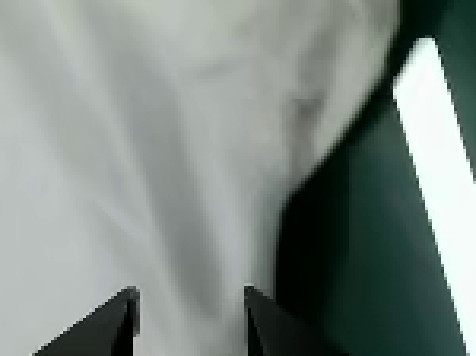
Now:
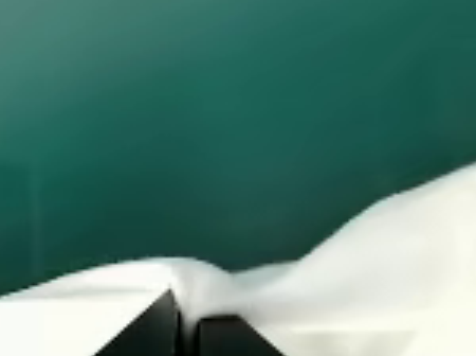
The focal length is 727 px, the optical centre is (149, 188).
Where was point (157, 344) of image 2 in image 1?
on the gripper
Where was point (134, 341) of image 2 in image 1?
on the gripper
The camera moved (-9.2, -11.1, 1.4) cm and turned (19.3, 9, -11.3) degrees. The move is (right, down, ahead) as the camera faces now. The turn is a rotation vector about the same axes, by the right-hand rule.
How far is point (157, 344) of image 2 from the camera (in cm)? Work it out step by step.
Same point in image 1: it moves with the camera, so can't triangulate
Estimated depth: about 13.2 cm
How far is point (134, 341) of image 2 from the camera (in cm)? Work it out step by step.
Same point in image 1: it moves with the camera, so can't triangulate
Estimated depth: about 13.3 cm
